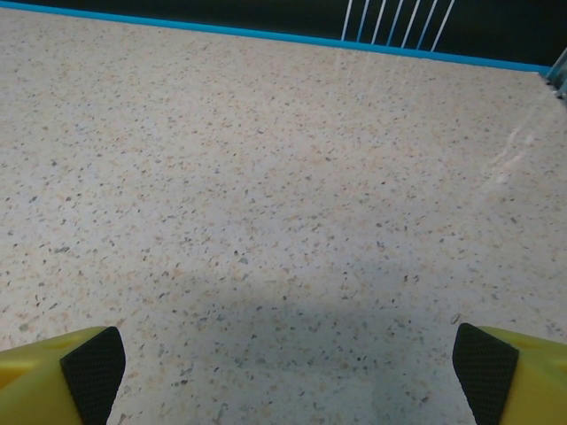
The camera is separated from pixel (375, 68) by 35.7 centimeters.
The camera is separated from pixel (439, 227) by 23.0 centimeters.
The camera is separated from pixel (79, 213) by 20.9 centimeters.
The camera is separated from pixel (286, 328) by 17.7 centimeters.
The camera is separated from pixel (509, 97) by 34.6 centimeters.
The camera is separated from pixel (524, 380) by 6.8 centimeters.
